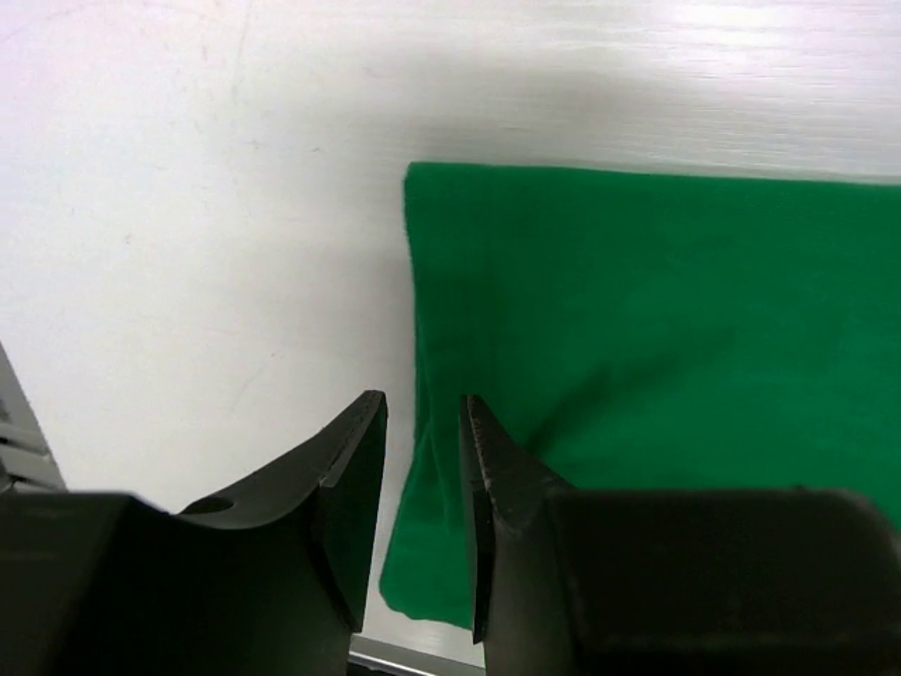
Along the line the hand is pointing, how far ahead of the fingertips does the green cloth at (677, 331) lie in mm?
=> 15 millimeters.
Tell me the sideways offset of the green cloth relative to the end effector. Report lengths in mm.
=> Right by 69 millimeters.
